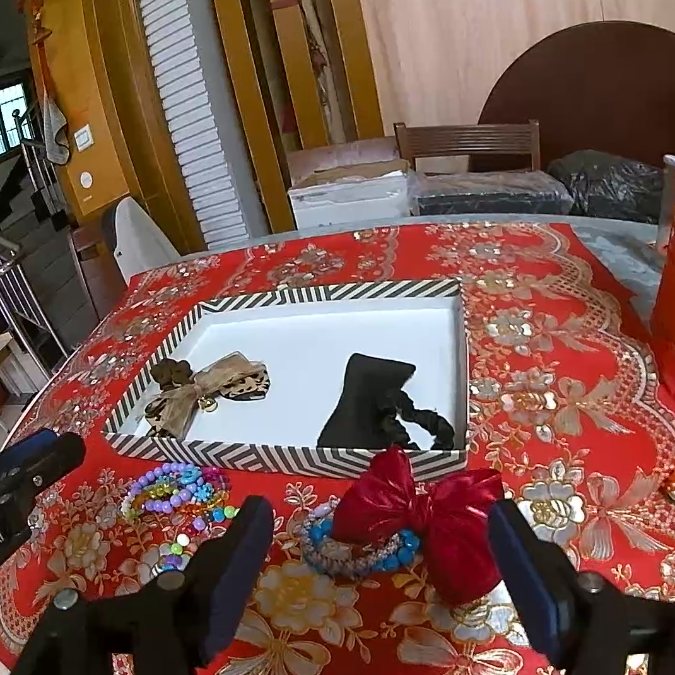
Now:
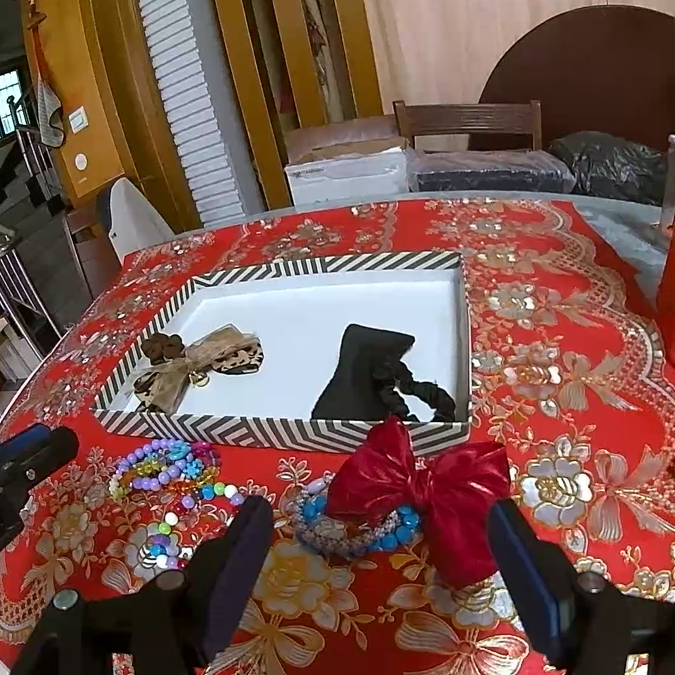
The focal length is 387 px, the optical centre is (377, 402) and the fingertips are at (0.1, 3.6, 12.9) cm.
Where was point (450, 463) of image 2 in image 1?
[449, 489]
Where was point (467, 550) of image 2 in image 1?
[464, 570]
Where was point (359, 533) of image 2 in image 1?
[363, 554]
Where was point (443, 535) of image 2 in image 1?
[441, 557]
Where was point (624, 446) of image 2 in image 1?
[616, 469]
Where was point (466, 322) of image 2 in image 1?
[465, 350]
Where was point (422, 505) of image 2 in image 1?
[422, 528]
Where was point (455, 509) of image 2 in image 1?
[453, 532]
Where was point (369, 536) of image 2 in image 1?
[373, 557]
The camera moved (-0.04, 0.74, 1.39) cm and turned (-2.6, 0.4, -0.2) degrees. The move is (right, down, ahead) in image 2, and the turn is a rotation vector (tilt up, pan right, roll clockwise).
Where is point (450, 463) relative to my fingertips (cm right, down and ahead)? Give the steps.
Match in image 1: (449, 489)
Lens distortion: small
Corrected for the turn = (449, 489) rotated by (2.6, -0.4, 0.2) degrees = (445, 471)
Shift in y = 471 − 463 = 8 px, too small to triangulate
Depth ≈ 21.3 cm
Right of the camera = (x − centre x) × depth ÷ focal length = (450 − 377) × 21.3 ÷ 387 = 4.0 cm
Down from the camera = (y − centre y) × depth ÷ focal length = (463 − 402) × 21.3 ÷ 387 = 3.4 cm
Offset = (right, down, depth) − fingertips = (4.0, 3.4, 21.3) − (0.1, 3.6, 12.9) = (3.9, -0.2, 8.4) cm
If I closed now, would that point be between the fingertips? no
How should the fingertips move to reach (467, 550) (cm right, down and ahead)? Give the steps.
Match in image 1: (464, 570)
Lens distortion: too large to triangulate
Depth ≈ 18.4 cm
Right of the camera ≈ 4.6 cm
Down from the camera ≈ 7.6 cm
Offset = (right, down, depth) − fingertips = (4.6, 7.6, 18.4) − (0.1, 3.6, 12.9) = (4.5, 4.0, 5.5) cm
If I closed now, would that point be between the fingertips? no
